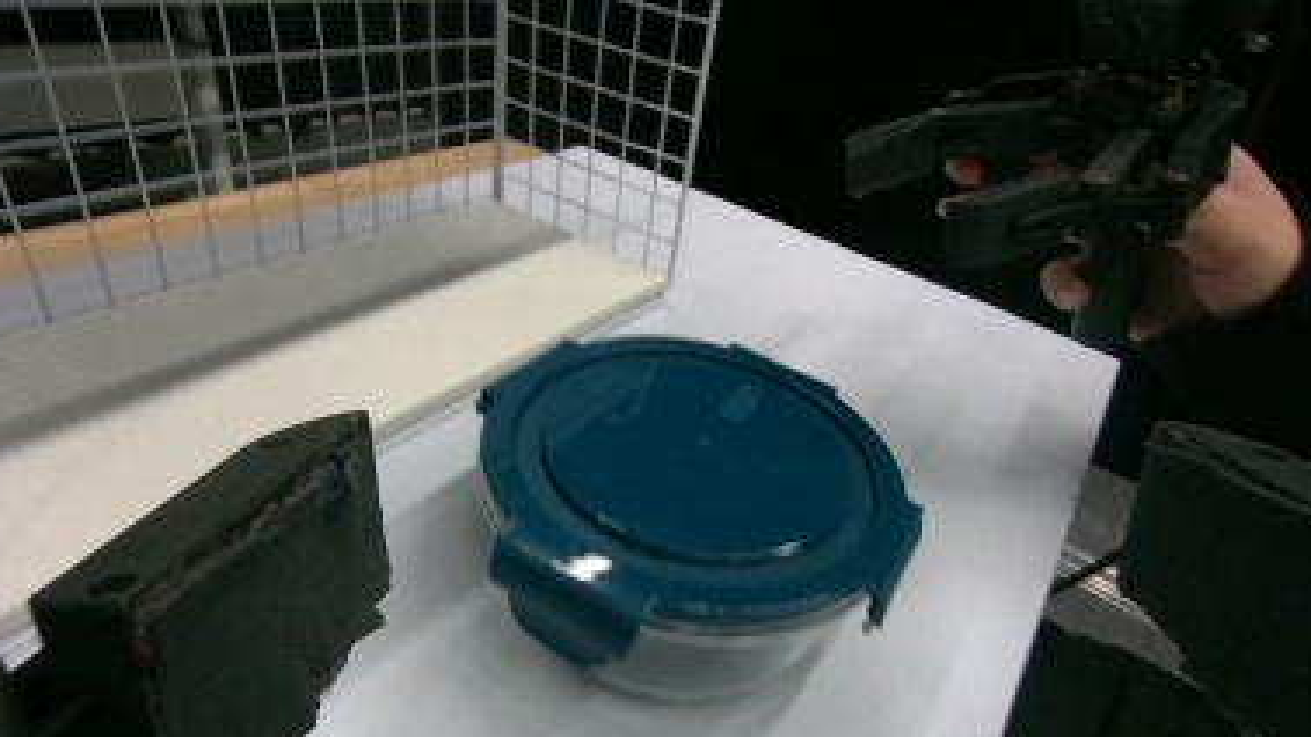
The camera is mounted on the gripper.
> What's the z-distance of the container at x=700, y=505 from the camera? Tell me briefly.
About 236 mm.
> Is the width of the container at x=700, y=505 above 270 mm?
no
